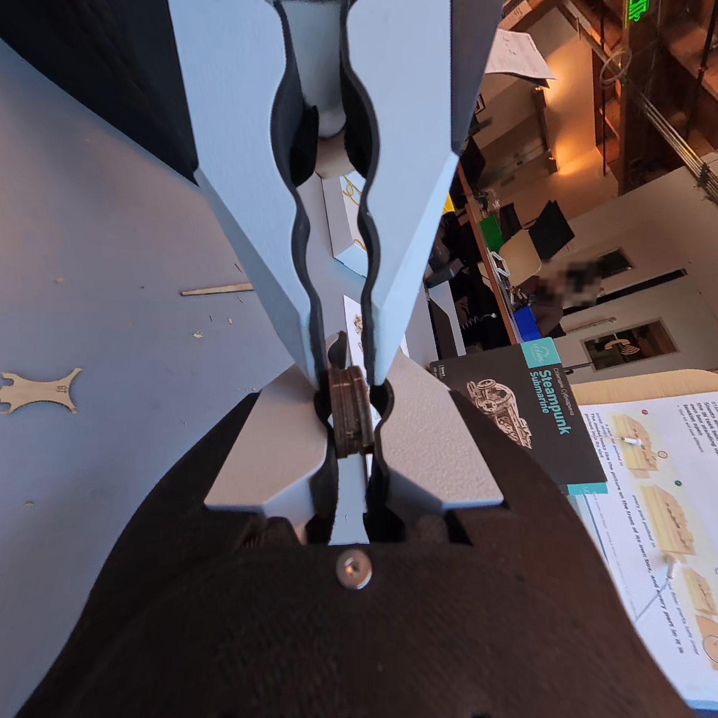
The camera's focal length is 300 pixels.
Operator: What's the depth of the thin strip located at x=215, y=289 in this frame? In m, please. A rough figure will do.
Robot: Roughly 0.22 meters
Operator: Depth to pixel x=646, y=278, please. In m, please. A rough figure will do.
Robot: Roughly 3.81 meters
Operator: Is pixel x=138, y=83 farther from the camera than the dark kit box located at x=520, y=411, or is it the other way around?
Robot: The dark kit box located at x=520, y=411
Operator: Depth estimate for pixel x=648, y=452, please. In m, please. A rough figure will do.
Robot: Roughly 0.38 meters
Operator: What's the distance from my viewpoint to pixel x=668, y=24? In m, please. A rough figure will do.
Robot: Roughly 3.84 meters
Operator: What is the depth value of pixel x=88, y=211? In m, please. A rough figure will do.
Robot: Roughly 0.17 meters
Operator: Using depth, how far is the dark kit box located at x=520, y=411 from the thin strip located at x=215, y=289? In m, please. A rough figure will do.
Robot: Roughly 0.38 meters
